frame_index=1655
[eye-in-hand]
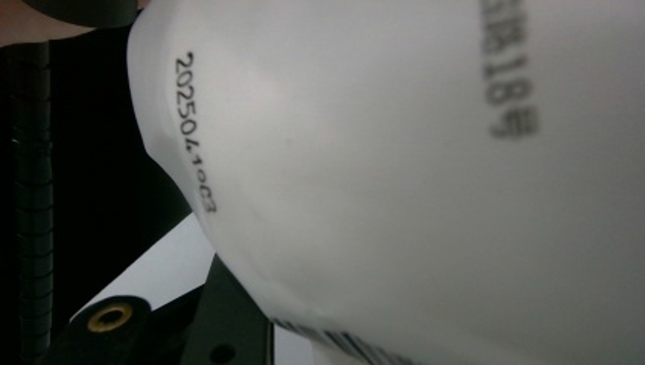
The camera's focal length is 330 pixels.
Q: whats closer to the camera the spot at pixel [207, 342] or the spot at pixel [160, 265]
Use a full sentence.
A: Comparing the spot at pixel [207, 342] with the spot at pixel [160, 265], the nearer to the camera is the spot at pixel [207, 342].
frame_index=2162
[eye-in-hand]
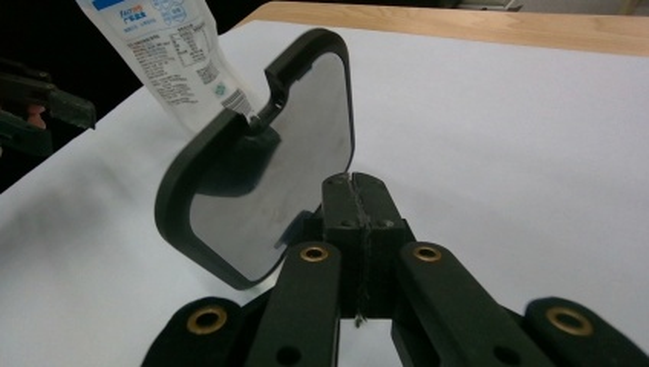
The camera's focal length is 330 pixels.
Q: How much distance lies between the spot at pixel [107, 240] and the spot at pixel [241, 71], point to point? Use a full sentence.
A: A straight line from the spot at pixel [107, 240] to the spot at pixel [241, 71] would be 0.259 m long.
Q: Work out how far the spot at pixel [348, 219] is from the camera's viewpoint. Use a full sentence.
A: In this image, the depth of the spot at pixel [348, 219] is roughly 0.086 m.
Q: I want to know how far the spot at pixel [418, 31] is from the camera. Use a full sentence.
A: The estimated depth of the spot at pixel [418, 31] from the camera is 0.401 m.
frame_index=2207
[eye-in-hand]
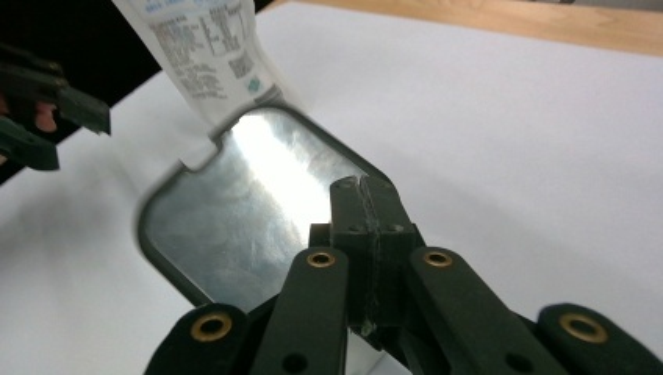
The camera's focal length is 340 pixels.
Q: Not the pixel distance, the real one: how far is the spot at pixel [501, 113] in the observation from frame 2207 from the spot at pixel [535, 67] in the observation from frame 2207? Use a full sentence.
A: The vector from the spot at pixel [501, 113] in the observation from frame 2207 to the spot at pixel [535, 67] in the observation from frame 2207 has a length of 0.057 m.
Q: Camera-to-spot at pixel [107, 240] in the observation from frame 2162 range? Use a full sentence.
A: The estimated depth of the spot at pixel [107, 240] in the observation from frame 2162 from the camera is 0.313 m.
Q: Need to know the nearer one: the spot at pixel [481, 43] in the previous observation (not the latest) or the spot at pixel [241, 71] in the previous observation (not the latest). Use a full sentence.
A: Of the spot at pixel [241, 71] in the previous observation (not the latest) and the spot at pixel [481, 43] in the previous observation (not the latest), the one nearer the lens is the spot at pixel [481, 43] in the previous observation (not the latest).
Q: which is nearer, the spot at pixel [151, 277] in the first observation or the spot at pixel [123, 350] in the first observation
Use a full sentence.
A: In the comparison between the spot at pixel [151, 277] in the first observation and the spot at pixel [123, 350] in the first observation, the closer to the camera is the spot at pixel [123, 350] in the first observation.
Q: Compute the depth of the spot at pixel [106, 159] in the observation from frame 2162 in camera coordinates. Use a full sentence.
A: The spot at pixel [106, 159] in the observation from frame 2162 has a depth from the camera of 0.409 m.
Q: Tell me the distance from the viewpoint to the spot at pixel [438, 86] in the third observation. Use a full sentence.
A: As far as I can tell, the spot at pixel [438, 86] in the third observation is 0.286 m from the camera.
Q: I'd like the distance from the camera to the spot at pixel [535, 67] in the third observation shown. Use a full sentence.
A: Seen from the camera, the spot at pixel [535, 67] in the third observation shown lies at a depth of 0.267 m.
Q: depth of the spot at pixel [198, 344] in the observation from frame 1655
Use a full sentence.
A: Looking through the camera, the spot at pixel [198, 344] in the observation from frame 1655 is about 0.065 m away.
